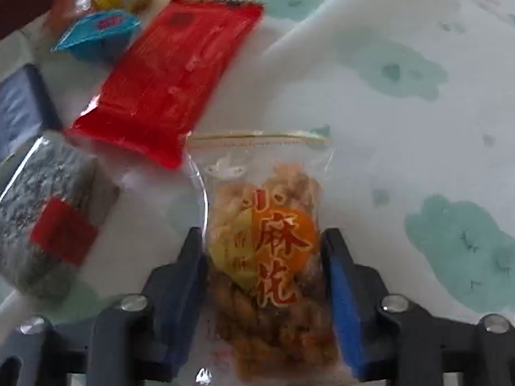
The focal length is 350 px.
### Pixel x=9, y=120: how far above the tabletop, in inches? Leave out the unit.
0.6

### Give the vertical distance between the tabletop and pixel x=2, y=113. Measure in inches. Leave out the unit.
0.6

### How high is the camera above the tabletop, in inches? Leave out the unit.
5.1

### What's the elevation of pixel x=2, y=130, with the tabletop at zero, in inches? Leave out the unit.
0.6

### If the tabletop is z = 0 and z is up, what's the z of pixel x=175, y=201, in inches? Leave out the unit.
0.0

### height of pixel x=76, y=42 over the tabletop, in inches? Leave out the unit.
1.2

